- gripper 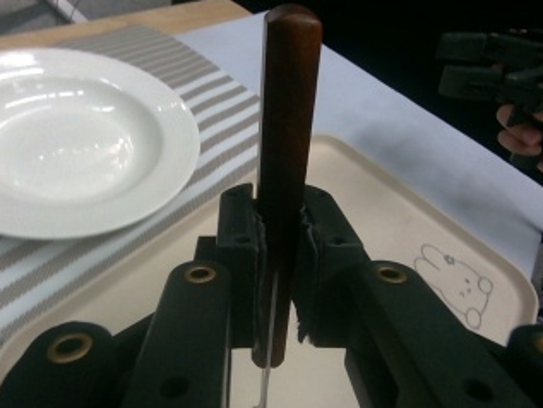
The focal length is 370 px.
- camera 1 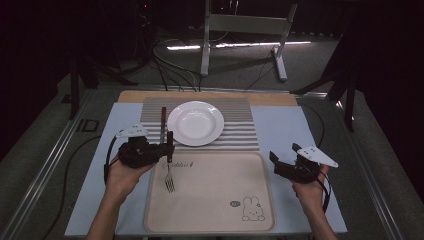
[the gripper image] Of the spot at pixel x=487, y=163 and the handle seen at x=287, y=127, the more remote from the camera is the spot at pixel x=487, y=163.
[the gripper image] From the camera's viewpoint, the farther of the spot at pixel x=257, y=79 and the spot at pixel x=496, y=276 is the spot at pixel x=257, y=79.
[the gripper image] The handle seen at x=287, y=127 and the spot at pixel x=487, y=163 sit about 532 mm from each other.
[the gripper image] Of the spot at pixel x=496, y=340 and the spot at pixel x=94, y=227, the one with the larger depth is the spot at pixel x=496, y=340.
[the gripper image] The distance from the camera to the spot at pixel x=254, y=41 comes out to 541 mm.
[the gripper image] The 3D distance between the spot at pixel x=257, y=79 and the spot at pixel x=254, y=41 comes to 101 mm.
